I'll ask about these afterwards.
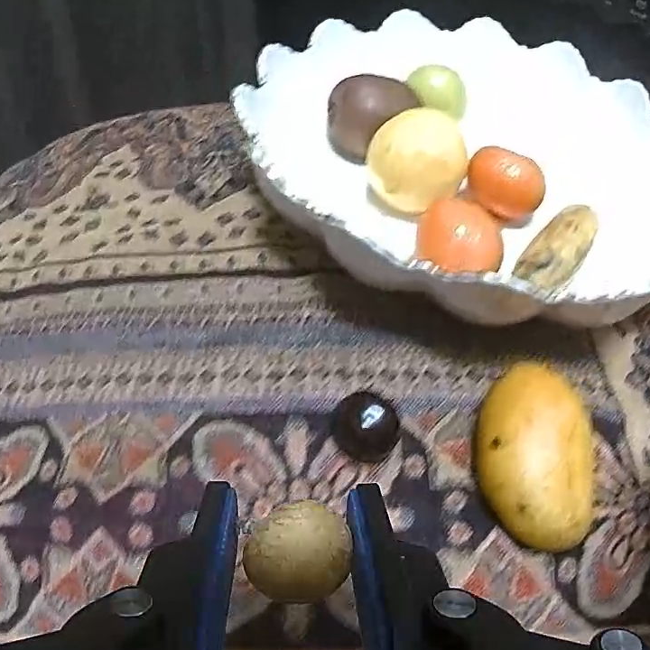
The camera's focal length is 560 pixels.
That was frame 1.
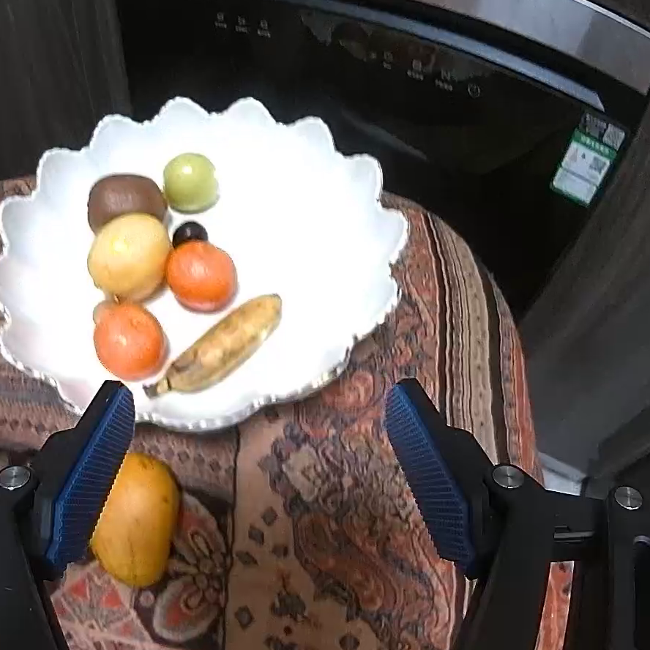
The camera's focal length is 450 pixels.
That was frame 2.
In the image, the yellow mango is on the left.
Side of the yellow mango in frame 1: right.
